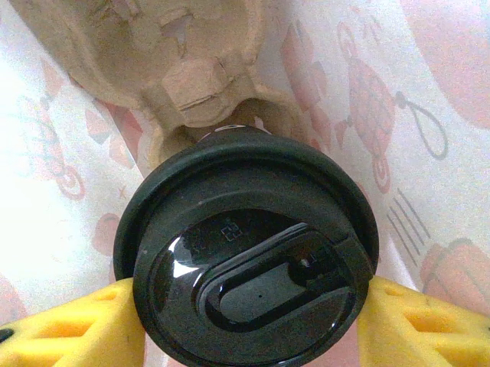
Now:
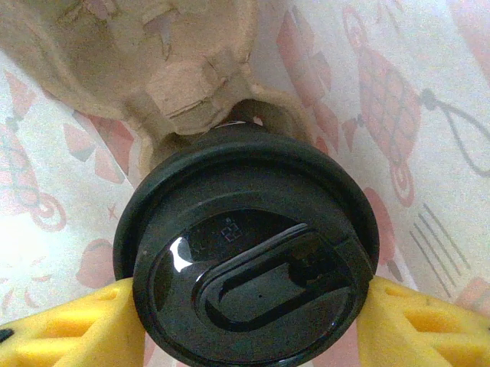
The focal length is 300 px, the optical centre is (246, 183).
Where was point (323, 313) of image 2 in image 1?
moved
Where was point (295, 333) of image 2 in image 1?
moved
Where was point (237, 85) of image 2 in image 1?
[243, 84]
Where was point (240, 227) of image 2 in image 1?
moved
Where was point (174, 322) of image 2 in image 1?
moved
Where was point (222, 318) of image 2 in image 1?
moved
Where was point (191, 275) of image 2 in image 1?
moved
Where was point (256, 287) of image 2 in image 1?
moved
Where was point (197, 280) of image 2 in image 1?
moved
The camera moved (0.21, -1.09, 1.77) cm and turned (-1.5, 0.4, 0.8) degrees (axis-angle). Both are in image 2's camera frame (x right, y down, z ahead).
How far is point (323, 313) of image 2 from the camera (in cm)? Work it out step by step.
In image 1: it moved, so can't triangulate
Depth by eye ≈ 8.7 cm
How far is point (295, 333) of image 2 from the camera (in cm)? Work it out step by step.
In image 1: it moved, so can't triangulate
Depth by eye ≈ 9.0 cm
